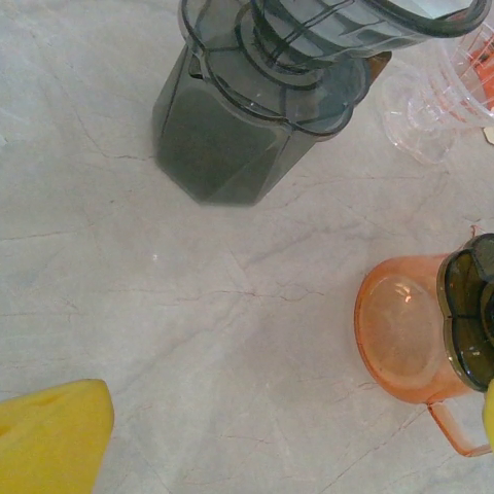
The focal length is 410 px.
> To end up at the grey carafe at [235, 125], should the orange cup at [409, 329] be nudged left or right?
Left.
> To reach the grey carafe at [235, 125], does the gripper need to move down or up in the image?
Up.
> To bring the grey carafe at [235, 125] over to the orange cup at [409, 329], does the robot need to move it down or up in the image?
Down.
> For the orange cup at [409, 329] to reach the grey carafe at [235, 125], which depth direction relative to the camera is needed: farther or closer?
Closer.
